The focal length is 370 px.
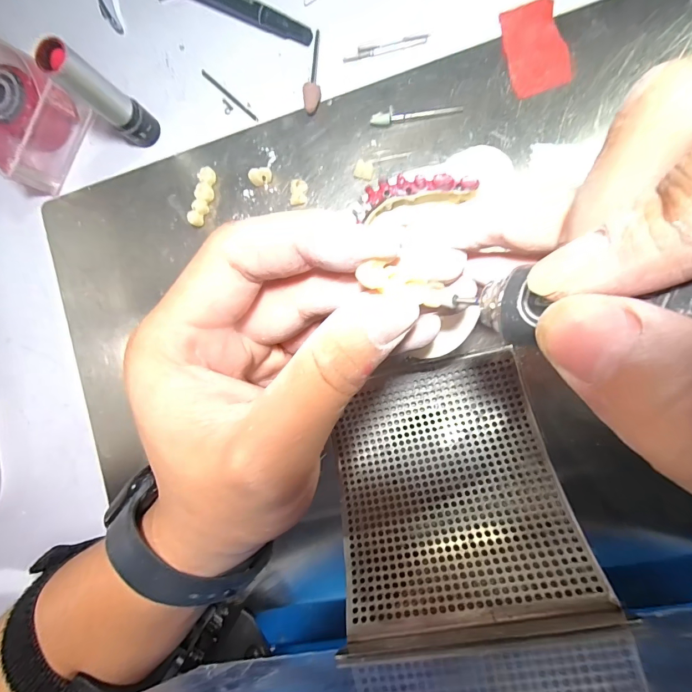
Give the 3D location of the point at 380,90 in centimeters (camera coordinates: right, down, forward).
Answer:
(1.8, -13.4, 19.4)

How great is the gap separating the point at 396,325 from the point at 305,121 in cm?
15.5

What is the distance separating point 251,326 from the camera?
12.1 centimetres

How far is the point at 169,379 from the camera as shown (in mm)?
107

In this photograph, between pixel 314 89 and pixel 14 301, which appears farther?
pixel 14 301

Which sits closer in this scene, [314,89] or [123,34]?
[314,89]

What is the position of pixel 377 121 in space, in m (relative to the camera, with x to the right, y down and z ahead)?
(0.017, -0.118, 0.194)

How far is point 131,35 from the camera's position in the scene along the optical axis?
8.62 inches

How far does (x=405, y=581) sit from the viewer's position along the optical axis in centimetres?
15.1

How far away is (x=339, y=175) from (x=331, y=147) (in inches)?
0.64

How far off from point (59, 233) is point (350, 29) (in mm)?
208

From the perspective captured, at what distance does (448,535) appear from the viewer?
0.158 metres

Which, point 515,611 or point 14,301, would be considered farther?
point 14,301

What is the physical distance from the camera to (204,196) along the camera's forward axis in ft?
0.681

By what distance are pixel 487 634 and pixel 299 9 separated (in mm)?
304

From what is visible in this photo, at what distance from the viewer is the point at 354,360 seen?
0.106 meters

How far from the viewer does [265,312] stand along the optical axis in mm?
120

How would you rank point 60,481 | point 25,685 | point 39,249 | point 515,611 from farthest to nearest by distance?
1. point 60,481
2. point 39,249
3. point 25,685
4. point 515,611

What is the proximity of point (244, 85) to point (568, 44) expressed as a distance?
168mm

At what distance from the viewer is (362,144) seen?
19.6 cm

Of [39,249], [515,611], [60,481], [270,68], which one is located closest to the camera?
[515,611]

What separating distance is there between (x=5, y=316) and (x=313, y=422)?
10.05 inches

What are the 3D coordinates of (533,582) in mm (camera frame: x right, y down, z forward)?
(71, 90, 137)
